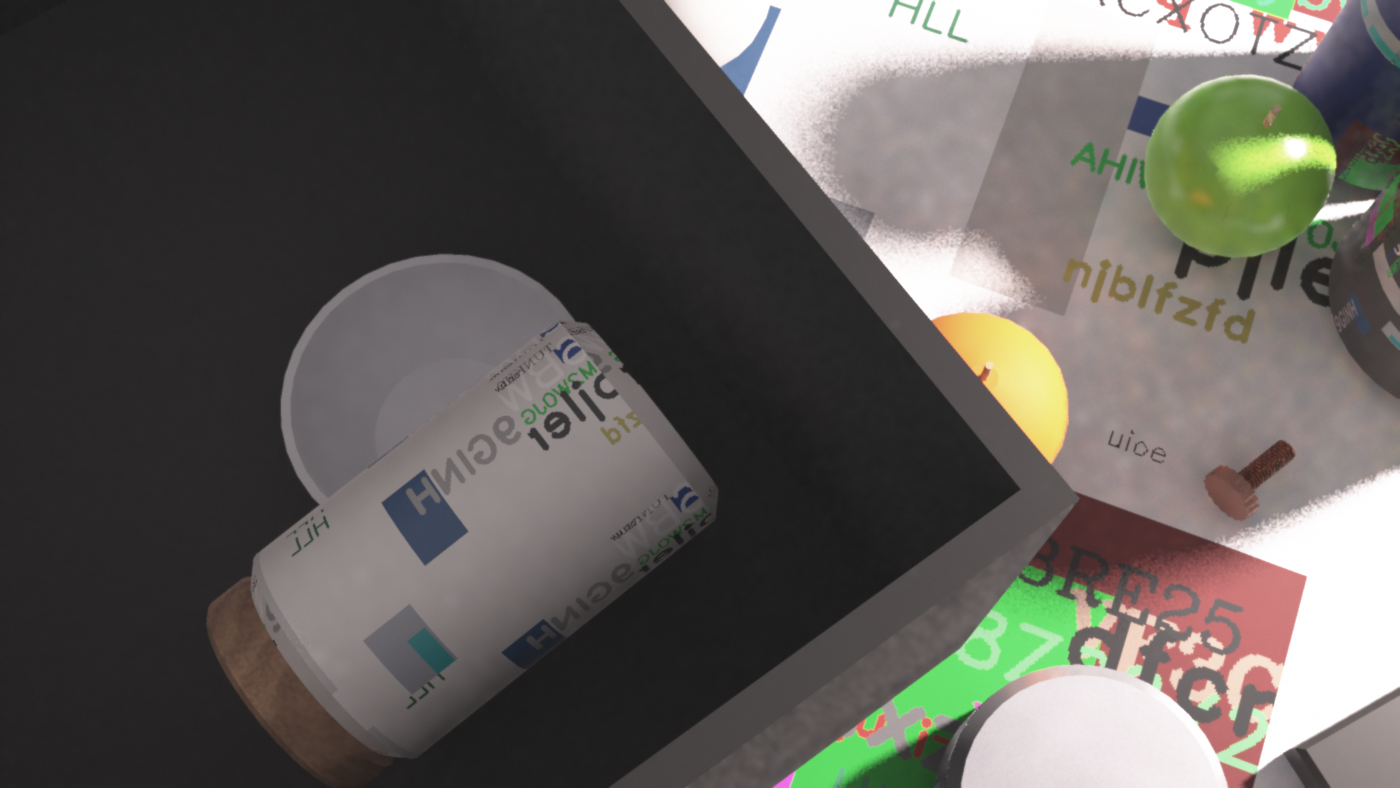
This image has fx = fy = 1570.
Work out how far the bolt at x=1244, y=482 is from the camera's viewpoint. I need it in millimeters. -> 514 mm.
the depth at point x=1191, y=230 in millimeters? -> 534 mm.
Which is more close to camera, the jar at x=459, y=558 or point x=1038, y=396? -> The jar at x=459, y=558.
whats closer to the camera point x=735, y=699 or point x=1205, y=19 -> Point x=735, y=699.
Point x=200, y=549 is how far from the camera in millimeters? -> 521 mm.
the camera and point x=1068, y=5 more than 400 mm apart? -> Yes.
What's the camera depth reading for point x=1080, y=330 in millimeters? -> 553 mm.
